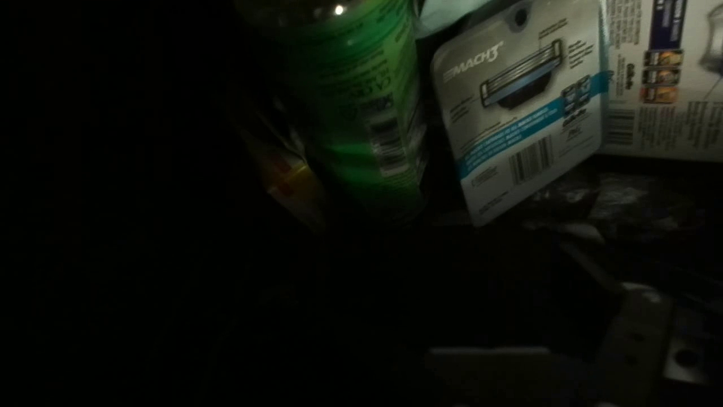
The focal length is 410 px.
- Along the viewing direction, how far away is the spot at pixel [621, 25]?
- ~20.9 centimetres.
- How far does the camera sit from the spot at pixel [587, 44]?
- ~21.7 centimetres.
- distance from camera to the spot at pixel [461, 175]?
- ~22.4 centimetres.
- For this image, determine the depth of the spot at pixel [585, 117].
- ~24.0 centimetres.
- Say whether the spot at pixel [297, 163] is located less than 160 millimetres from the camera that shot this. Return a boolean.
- False
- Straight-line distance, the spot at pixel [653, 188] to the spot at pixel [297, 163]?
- ~23.3 centimetres.
